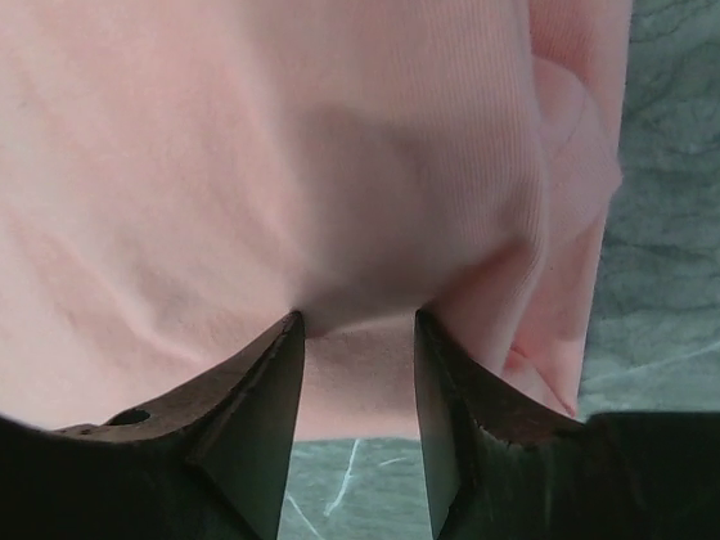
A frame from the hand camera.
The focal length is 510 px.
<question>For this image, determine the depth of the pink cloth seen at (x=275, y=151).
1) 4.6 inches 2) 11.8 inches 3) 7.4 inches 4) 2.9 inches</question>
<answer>1) 4.6 inches</answer>
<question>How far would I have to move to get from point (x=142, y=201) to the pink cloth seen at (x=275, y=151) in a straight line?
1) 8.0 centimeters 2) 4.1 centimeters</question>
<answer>2) 4.1 centimeters</answer>
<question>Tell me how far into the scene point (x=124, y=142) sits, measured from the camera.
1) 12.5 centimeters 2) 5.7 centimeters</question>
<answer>1) 12.5 centimeters</answer>
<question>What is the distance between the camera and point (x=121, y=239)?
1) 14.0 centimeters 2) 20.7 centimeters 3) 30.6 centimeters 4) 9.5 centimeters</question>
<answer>1) 14.0 centimeters</answer>
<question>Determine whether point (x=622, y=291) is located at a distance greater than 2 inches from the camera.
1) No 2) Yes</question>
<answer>2) Yes</answer>
